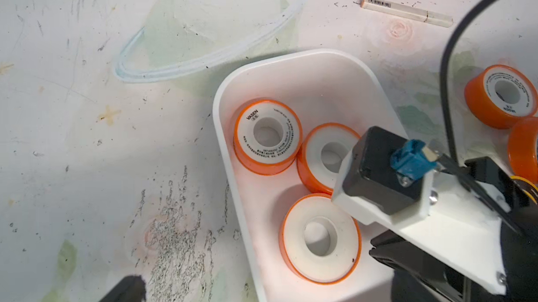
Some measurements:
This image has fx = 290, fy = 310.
**Question:** Poking the orange tape roll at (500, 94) so it moves toward the image's vertical centre line: right or left side?
A: left B: right
**Answer:** B

**Question:** Camera's-eye view: which sideways move, left or right, would risk hitting the orange tape roll?
A: right B: left
**Answer:** A

